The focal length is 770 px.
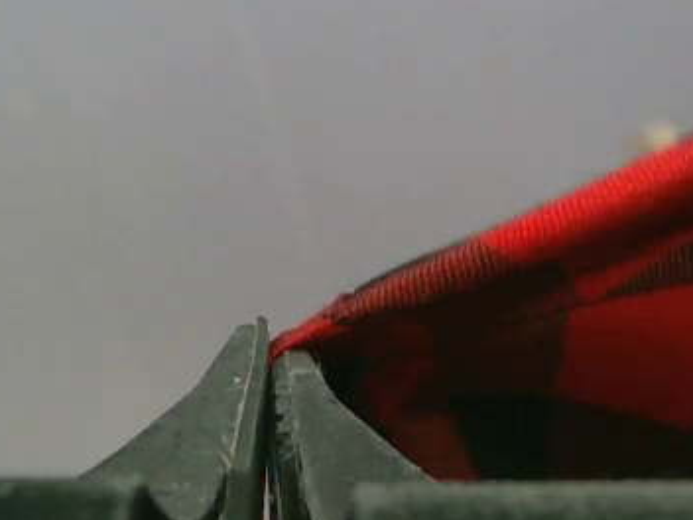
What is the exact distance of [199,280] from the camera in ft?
2.300

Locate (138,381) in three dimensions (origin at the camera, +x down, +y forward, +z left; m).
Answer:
(0.114, 0.712, 0.195)

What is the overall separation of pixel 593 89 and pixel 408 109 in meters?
0.169

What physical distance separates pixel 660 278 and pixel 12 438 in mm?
675

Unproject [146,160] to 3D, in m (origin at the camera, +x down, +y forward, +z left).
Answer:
(-0.086, 0.655, 0.173)

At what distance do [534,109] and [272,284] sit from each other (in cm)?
28.7

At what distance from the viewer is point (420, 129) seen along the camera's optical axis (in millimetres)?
702

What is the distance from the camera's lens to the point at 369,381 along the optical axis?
149 millimetres

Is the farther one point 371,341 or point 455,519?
point 371,341

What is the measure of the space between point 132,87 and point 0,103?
0.355 feet

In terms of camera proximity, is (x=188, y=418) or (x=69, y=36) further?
(x=69, y=36)

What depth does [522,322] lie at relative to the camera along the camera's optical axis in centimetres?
15.1

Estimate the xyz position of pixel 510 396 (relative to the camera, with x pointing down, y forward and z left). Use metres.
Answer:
(0.027, 0.156, -0.032)

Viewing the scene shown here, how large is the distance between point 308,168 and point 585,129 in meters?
0.258

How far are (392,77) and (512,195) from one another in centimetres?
16.4

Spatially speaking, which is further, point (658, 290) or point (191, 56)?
point (191, 56)

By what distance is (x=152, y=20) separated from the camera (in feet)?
2.042

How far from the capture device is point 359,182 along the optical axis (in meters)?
0.709

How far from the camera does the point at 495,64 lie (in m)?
0.688

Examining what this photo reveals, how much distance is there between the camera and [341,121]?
0.686m

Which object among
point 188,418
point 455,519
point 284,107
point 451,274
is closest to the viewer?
point 455,519

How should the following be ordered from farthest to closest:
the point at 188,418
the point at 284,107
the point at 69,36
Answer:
the point at 284,107, the point at 69,36, the point at 188,418

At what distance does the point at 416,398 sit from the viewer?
153mm
